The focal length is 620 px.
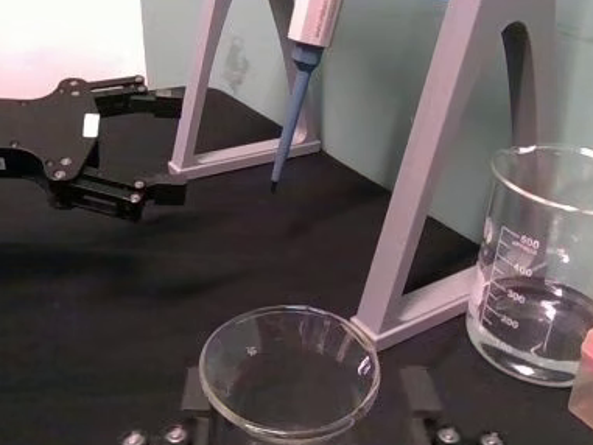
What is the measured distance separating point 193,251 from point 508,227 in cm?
23.5

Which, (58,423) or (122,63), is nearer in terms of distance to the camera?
(58,423)

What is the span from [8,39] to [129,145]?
1.545 feet

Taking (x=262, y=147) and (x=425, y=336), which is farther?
(x=262, y=147)

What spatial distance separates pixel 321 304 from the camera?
16.52 inches

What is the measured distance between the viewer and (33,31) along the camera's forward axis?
975 millimetres

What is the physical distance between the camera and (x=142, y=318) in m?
0.396

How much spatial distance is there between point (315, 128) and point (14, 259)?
33.7 cm

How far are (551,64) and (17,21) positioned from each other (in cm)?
87.5

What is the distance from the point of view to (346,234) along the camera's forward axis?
1.663ft

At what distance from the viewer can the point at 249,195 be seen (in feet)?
1.833

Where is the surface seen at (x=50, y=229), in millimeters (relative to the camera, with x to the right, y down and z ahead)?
(-197, 5, 485)

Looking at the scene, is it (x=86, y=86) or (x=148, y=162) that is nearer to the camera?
(x=86, y=86)

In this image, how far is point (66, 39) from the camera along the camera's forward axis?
1.004 meters

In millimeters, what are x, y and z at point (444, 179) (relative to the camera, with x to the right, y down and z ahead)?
(124, -36, 518)

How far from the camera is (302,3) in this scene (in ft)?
1.271

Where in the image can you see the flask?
(287, 378)

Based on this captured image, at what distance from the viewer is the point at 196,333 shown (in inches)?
15.13
